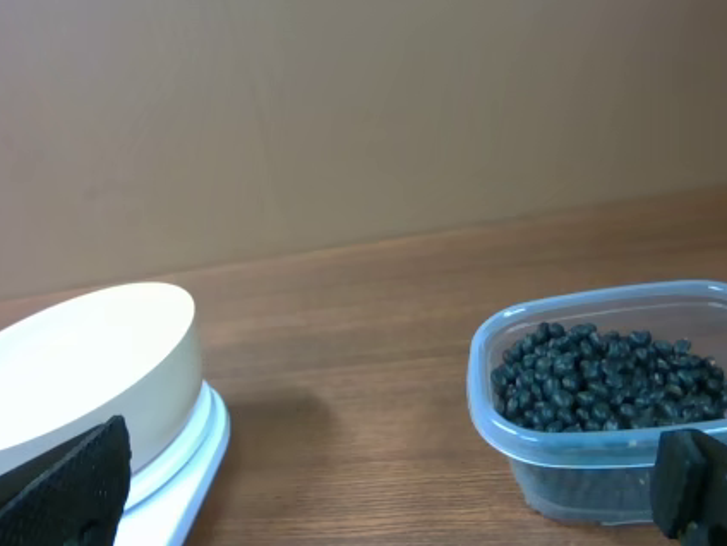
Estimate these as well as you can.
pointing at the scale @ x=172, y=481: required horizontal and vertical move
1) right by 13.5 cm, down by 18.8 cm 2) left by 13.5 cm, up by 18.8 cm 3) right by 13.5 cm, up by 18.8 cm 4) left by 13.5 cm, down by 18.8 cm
4
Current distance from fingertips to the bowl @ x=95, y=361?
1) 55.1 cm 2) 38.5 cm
2
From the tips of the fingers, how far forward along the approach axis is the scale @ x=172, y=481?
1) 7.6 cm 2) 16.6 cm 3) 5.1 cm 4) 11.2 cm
2
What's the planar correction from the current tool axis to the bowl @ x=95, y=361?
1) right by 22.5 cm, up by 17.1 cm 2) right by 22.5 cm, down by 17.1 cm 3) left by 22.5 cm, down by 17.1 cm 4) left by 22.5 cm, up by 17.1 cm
3
